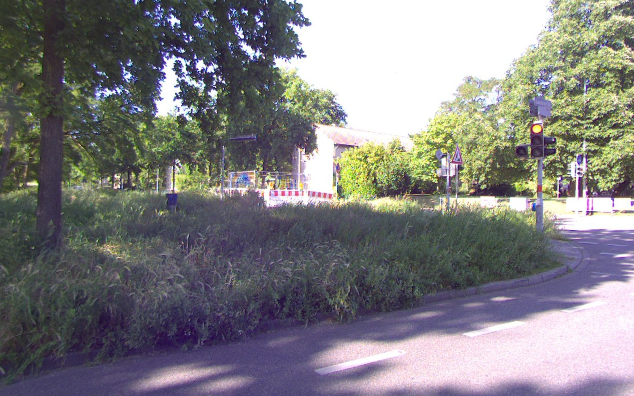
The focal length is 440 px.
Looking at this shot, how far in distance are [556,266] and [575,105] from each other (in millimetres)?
24552

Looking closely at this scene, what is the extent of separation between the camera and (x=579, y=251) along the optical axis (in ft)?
37.2

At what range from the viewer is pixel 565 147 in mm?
30236

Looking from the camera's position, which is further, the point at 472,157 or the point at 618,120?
the point at 472,157

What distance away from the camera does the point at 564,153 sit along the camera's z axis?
99.9 ft

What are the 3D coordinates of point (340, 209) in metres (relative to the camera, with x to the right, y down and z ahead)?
(0.50, 0.24, 9.81)

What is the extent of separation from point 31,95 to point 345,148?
45.4m

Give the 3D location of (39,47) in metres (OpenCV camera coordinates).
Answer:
(-3.44, -1.79, 5.16)

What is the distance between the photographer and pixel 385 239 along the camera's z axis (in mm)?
7885

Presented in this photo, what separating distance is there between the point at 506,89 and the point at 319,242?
32636 millimetres

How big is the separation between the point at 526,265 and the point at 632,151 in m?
24.0

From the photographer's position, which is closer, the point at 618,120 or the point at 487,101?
the point at 618,120

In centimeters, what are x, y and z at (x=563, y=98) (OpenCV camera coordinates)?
(1609, -633, 2998)

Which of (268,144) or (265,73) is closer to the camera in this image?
(265,73)

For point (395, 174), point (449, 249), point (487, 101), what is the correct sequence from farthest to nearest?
point (487, 101) > point (395, 174) > point (449, 249)

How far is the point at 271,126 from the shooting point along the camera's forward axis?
33133 millimetres

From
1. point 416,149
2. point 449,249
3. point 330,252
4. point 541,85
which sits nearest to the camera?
point 330,252

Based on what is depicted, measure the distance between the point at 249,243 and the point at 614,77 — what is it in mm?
29994

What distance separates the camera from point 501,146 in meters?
33.3

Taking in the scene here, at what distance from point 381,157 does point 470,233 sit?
41.3 meters

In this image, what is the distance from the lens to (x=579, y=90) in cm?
2997

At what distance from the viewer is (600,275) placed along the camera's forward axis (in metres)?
8.21

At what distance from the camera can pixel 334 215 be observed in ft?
29.3
